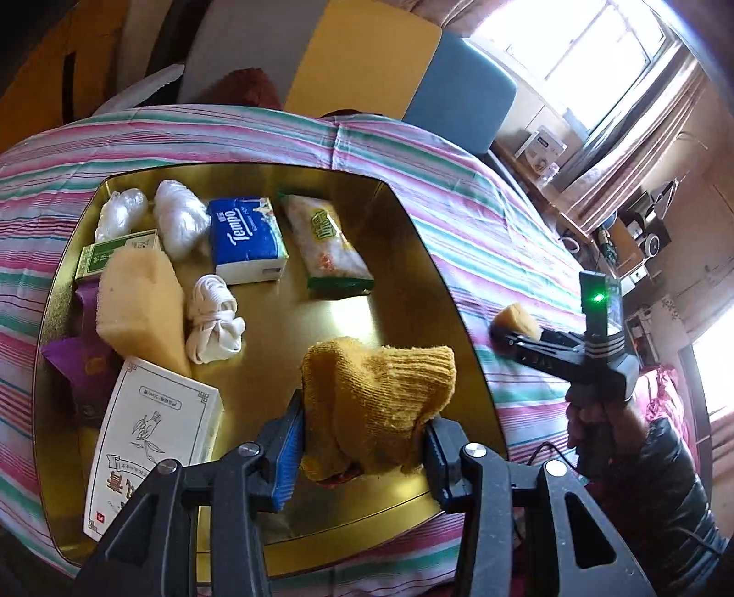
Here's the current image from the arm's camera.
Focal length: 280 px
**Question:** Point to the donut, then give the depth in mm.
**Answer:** not in the image

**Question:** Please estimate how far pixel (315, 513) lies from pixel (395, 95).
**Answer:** 1006 millimeters

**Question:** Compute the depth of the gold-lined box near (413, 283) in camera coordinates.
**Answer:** 236 millimeters

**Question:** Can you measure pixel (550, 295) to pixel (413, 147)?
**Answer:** 364 millimeters

